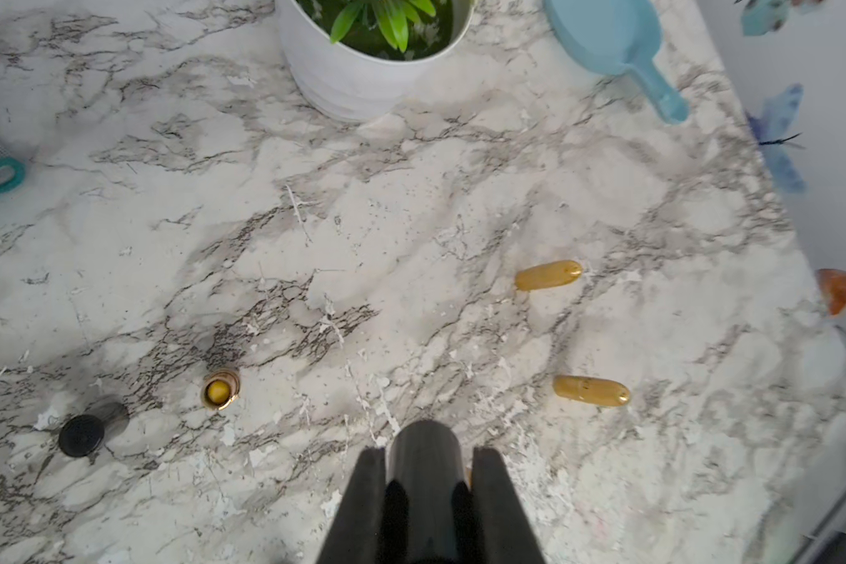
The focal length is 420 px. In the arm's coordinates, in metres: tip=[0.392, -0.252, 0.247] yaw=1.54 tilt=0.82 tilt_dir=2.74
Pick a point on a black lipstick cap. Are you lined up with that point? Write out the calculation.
Black lipstick cap: pixel (423, 472)
Spot straight below the gripper: (420, 466)
Error right in the picture ≈ -0.003 m
Error up in the picture ≈ 0.001 m
Picture right, in the arm's axes = (cos(yaw), sin(yaw)) = (cos(1.54), sin(1.54)) = (0.031, 1.000)
Picture up, in the arm's axes = (-sin(yaw), cos(yaw)) = (-1.000, 0.031)
Move = error right * picture right + error up * picture up = -0.003 * (0.031, 1.000) + 0.001 * (-1.000, 0.031) = (-0.001, -0.003) m
Target = tip + move = (0.392, -0.252) + (-0.001, -0.003) = (0.391, -0.255) m
Distance to move = sqrt((-0.001)^2 + (-0.003)^2) = 0.003 m
Lined up (within 0.02 m)? 0.003 < 0.02, so yes
